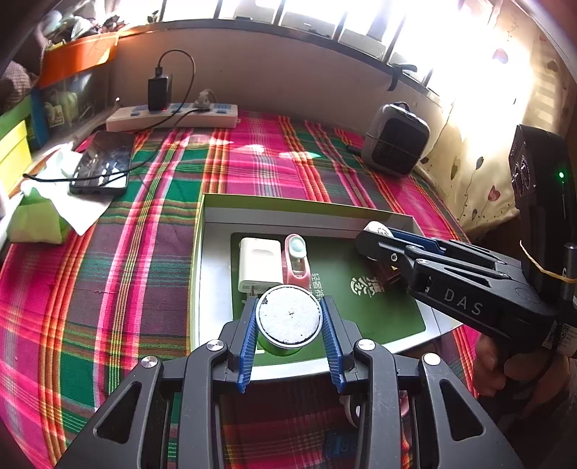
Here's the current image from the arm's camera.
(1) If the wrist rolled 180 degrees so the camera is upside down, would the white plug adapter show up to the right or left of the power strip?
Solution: Left
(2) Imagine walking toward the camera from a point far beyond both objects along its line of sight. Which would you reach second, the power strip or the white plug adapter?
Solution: The white plug adapter
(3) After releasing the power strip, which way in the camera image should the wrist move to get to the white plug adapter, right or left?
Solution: Right
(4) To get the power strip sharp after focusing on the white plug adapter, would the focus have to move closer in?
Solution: No
